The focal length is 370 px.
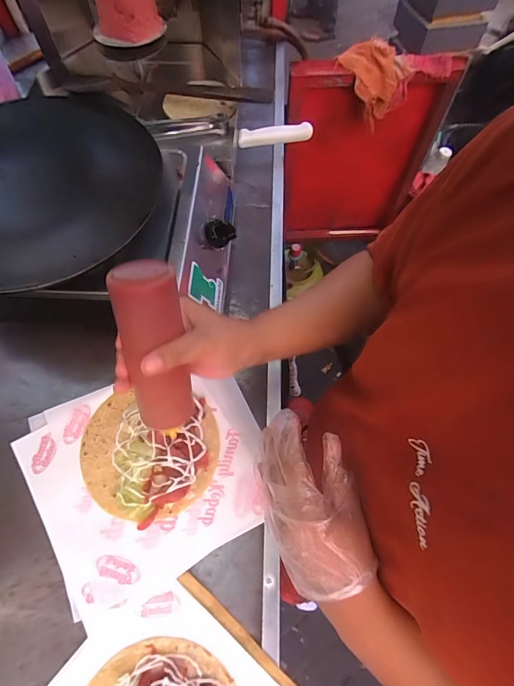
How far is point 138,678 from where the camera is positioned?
0.382 meters

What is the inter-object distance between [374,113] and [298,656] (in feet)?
5.649

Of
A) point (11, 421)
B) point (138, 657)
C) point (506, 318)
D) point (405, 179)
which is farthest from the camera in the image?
point (405, 179)

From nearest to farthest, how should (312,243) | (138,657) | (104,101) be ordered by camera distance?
1. (138,657)
2. (104,101)
3. (312,243)

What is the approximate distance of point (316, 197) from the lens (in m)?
1.363

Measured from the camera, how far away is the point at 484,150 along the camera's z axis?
0.818 feet

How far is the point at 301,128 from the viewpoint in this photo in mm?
703

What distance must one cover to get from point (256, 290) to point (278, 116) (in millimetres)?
656

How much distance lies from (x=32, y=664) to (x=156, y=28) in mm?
920

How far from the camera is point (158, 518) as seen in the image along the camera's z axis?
451mm

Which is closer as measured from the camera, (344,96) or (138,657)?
(138,657)

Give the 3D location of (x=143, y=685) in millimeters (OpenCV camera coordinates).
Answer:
(-116, 350, 378)

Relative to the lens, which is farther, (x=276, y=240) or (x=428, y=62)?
(x=428, y=62)

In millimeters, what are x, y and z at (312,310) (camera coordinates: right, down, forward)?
(65, -39, 433)

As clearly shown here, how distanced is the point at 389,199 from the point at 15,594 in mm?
1521

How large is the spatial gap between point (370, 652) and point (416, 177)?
55.86 inches

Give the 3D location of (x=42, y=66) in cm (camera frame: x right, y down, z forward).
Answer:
(-50.6, -65.3, 87.0)

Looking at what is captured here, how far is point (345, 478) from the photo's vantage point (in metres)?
0.335

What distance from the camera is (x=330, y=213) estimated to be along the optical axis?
1445 mm

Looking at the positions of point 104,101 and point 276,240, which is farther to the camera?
point 104,101

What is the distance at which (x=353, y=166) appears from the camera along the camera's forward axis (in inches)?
49.84

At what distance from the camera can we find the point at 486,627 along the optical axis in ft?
0.649

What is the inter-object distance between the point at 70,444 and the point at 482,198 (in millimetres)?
519
